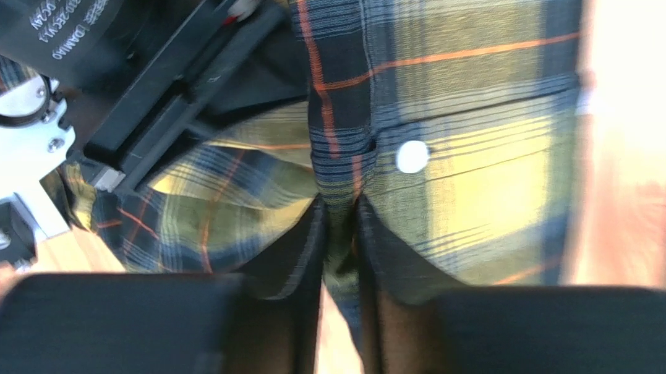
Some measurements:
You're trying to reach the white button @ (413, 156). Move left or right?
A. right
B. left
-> A
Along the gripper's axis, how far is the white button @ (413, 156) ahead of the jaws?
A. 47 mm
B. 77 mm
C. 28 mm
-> C
